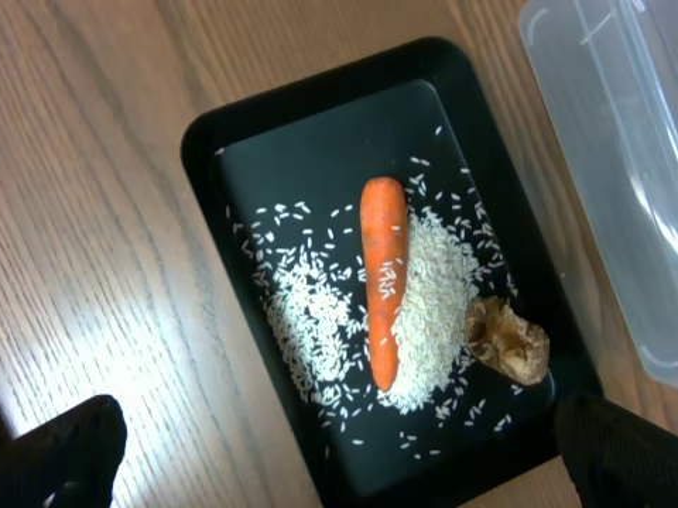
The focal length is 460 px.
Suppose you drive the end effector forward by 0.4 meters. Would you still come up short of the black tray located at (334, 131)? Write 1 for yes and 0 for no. 0
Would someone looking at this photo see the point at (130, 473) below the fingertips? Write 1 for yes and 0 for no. 1.
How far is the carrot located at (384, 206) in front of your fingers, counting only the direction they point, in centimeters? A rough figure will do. For the fingertips to be even with the carrot located at (384, 206), the arm must advance 20 centimeters.
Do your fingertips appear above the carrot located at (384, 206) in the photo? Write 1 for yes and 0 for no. 0.
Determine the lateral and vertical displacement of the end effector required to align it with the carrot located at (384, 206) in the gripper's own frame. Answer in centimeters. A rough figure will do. The alignment correction needed for the carrot located at (384, 206) in the gripper's own frame is 3 centimeters right and 3 centimeters down.
